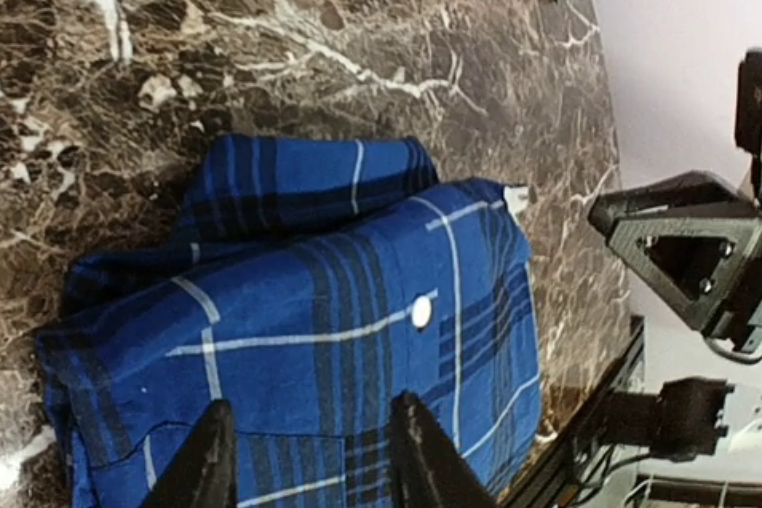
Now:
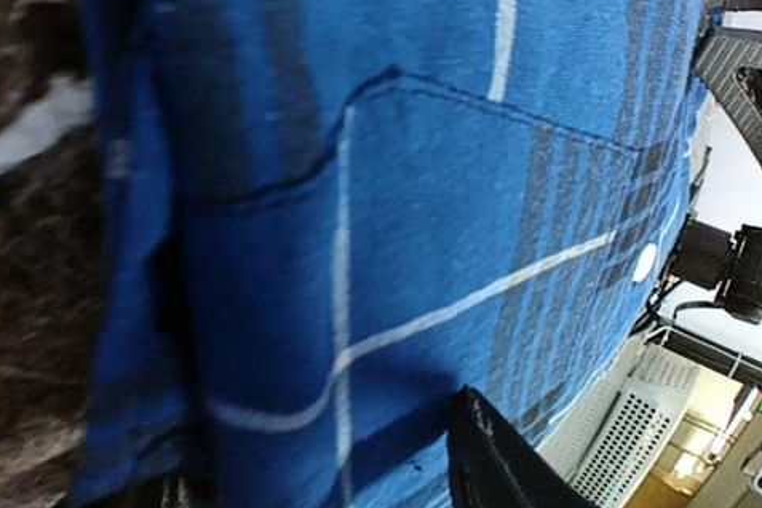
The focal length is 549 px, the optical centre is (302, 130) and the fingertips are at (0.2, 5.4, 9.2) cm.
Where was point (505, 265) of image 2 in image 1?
[252, 493]
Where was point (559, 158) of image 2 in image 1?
[274, 447]
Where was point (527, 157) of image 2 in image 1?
[249, 448]
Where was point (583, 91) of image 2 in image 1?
[280, 418]
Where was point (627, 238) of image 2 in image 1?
[365, 478]
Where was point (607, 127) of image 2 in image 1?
[310, 430]
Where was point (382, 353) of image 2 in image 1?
out of view
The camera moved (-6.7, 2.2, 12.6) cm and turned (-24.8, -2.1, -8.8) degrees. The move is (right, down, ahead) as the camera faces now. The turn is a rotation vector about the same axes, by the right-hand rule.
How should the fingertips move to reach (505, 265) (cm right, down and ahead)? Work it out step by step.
In image 1: (252, 493)
Lens distortion: too large to triangulate
Estimated depth ≈ 8.8 cm
Right of the camera ≈ 3.5 cm
Down from the camera ≈ 2.3 cm
Offset = (right, down, depth) − fingertips = (3.5, 2.3, 8.8) − (0.2, 5.4, 9.2) = (3.3, -3.1, -0.4) cm
Between the fingers? no
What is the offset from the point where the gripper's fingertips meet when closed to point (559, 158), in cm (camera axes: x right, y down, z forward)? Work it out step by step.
In image 1: (274, 447)
Lens distortion: too large to triangulate
Estimated depth ≈ 8.8 cm
Right of the camera ≈ 4.5 cm
Down from the camera ≈ 0.5 cm
Offset = (right, down, depth) − fingertips = (4.5, 0.5, 8.8) − (0.2, 5.4, 9.2) = (4.3, -4.9, -0.4) cm
Between the fingers? no
